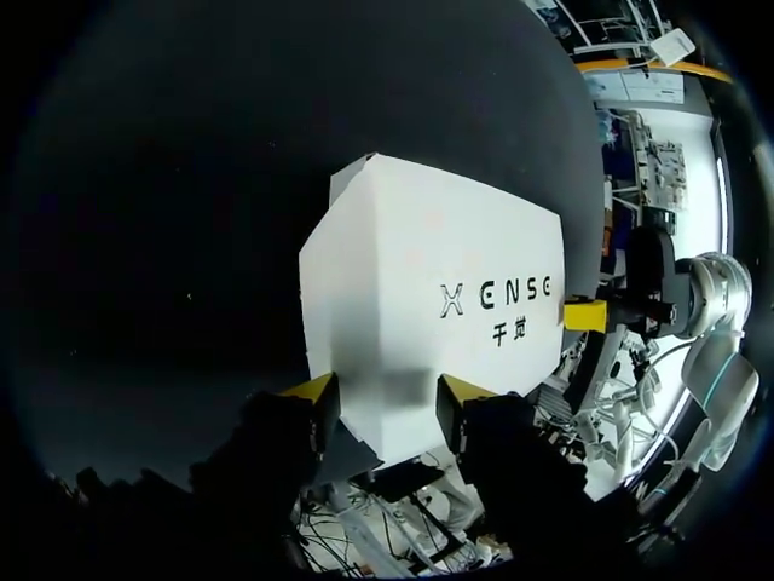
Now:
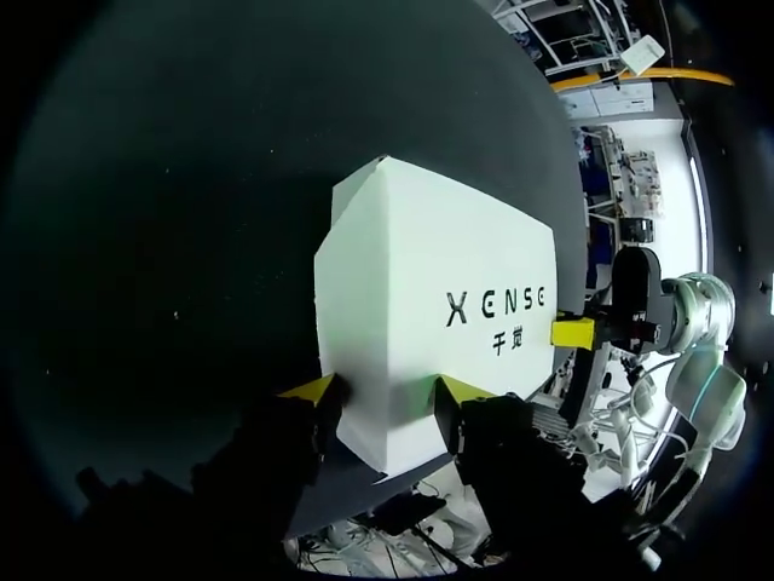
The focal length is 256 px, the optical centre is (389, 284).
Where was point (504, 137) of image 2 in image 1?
[516, 120]
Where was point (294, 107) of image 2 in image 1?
[286, 103]
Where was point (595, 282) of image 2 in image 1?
[614, 267]
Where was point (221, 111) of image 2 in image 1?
[215, 115]
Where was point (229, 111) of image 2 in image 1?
[222, 114]
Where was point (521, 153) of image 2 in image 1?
[535, 136]
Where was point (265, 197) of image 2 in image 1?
[259, 195]
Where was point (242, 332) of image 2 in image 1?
[242, 316]
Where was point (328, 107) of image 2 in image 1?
[321, 100]
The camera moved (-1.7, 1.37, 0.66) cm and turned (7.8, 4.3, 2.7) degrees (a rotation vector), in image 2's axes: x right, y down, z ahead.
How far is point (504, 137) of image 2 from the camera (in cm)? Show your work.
In image 1: (516, 120)
Lens distortion: too large to triangulate
Depth ≈ 22.2 cm
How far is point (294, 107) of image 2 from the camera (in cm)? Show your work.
In image 1: (286, 103)
Lens distortion: too large to triangulate
Depth ≈ 10.3 cm
